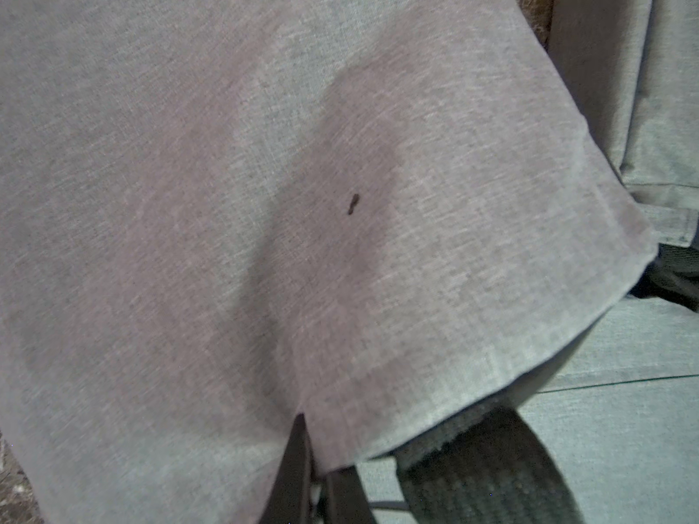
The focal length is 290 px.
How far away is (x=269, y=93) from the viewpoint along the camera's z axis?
11.5cm

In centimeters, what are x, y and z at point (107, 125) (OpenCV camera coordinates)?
(-10.8, -5.7, 11.9)

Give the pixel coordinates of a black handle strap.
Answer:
[488,473]

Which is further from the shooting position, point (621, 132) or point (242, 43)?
point (621, 132)

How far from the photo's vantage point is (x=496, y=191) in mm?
86

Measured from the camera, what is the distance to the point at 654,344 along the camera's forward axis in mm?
234

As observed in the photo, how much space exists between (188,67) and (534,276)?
0.15 m

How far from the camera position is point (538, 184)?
90mm

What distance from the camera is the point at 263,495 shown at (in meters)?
0.13

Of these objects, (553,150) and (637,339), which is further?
(637,339)

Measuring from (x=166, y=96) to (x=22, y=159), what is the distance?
2.77 inches

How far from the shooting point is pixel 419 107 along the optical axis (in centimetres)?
9.6

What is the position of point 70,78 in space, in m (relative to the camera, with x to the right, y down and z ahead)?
(-0.125, -0.077, 0.118)

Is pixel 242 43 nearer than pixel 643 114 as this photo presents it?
Yes

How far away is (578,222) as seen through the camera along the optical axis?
0.297 feet

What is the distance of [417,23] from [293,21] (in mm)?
48

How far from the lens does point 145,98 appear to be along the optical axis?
0.12 metres

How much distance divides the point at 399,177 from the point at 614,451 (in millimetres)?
286
